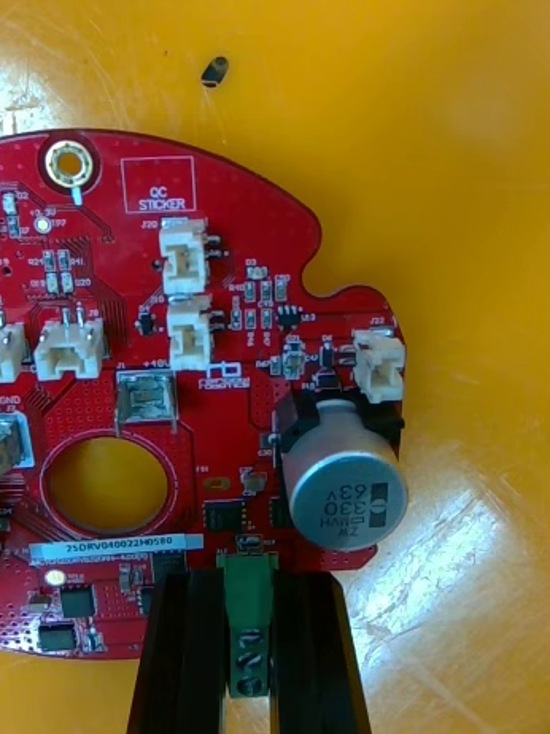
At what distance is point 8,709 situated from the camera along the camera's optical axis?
118 millimetres

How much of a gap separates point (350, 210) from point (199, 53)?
0.03 meters

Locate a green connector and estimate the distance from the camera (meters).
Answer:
[248,617], 0.097 meters

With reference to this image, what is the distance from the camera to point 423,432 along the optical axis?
0.11 m

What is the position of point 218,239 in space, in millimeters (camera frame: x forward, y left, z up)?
(84, 8, 18)

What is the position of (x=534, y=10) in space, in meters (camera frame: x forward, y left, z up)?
(0.091, -0.040, 0.055)

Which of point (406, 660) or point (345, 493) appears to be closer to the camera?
point (345, 493)

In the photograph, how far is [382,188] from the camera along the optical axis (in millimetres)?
97

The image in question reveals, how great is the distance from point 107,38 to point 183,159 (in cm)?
2.6

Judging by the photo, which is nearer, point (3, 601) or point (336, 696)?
point (336, 696)

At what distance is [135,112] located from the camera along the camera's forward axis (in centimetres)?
8.9

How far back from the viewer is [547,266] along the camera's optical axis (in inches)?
4.07

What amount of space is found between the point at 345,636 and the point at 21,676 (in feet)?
0.21

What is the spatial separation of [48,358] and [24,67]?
0.04m

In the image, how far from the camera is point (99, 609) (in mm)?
109

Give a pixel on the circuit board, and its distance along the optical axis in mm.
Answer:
(124, 328), 88 mm

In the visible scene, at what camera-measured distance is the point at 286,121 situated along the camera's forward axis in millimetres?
92

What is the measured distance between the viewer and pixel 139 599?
10.9 cm
